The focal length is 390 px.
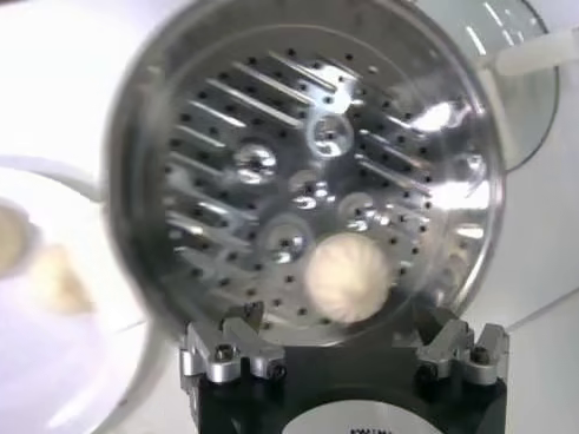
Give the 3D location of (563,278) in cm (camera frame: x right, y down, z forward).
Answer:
(43.4, 9.8, 58.3)

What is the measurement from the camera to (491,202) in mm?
310

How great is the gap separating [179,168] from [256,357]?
21.8 centimetres

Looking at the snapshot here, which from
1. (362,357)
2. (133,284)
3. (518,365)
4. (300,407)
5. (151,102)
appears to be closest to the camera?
(300,407)

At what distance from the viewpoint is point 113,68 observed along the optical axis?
0.463 m

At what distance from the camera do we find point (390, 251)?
367 mm

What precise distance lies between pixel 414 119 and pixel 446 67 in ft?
0.210

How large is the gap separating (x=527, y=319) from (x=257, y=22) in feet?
1.834

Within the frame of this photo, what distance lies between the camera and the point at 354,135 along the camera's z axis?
35.5cm

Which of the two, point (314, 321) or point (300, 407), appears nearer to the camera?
point (300, 407)

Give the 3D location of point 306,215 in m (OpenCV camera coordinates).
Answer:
(0.015, -0.002, 0.349)

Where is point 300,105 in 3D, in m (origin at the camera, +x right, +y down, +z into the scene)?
(0.010, -0.098, 0.346)

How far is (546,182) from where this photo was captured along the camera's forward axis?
58.1 centimetres

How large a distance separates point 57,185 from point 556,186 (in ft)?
2.236

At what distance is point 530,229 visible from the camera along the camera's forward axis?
1.879ft

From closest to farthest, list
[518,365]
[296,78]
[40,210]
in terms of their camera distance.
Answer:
[296,78] < [40,210] < [518,365]

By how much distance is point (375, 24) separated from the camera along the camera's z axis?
0.316 metres

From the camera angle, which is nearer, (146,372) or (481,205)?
(481,205)

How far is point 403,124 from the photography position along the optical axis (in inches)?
14.29

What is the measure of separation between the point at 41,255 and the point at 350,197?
0.334 m

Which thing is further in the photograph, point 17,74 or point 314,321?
point 17,74

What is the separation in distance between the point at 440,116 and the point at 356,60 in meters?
0.092

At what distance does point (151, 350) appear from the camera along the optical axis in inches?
18.10
